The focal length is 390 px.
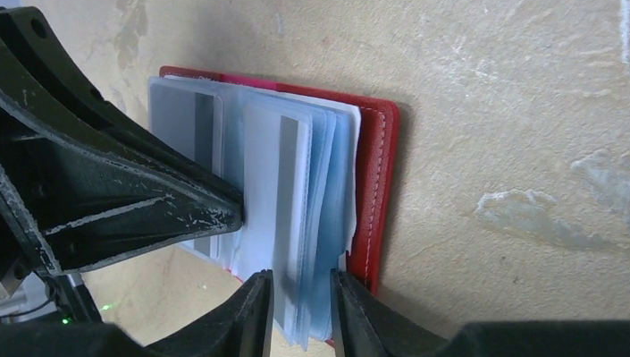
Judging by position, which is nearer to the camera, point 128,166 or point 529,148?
point 529,148

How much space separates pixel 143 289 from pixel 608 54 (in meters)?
0.329

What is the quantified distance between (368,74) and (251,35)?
0.219 ft

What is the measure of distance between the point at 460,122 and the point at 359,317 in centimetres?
6.4

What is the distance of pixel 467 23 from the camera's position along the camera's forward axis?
0.110 m

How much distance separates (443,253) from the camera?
0.125m

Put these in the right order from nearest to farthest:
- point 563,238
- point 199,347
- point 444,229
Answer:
point 199,347 < point 563,238 < point 444,229

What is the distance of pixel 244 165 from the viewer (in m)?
0.176

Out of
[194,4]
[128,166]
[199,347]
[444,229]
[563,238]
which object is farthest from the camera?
[194,4]

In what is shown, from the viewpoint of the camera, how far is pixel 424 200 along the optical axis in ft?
0.418

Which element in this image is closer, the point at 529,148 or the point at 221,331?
the point at 221,331

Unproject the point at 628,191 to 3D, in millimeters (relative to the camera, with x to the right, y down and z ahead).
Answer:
(73, 3, 91)

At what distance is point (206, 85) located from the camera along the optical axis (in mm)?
184

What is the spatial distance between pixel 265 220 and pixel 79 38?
27.4cm

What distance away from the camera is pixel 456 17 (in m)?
0.112

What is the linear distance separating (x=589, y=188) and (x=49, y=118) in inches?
6.62

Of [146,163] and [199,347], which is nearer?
[199,347]

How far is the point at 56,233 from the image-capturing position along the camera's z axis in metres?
0.156

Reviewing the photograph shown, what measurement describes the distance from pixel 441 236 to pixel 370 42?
0.225 ft

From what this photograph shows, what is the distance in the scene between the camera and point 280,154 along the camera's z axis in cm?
14.9

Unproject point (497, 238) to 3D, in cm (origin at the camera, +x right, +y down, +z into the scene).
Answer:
(5.3, 1.7, 11.3)

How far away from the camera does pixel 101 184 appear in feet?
0.517

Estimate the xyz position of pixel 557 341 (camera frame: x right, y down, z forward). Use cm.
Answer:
(2.1, 1.4, 3.3)
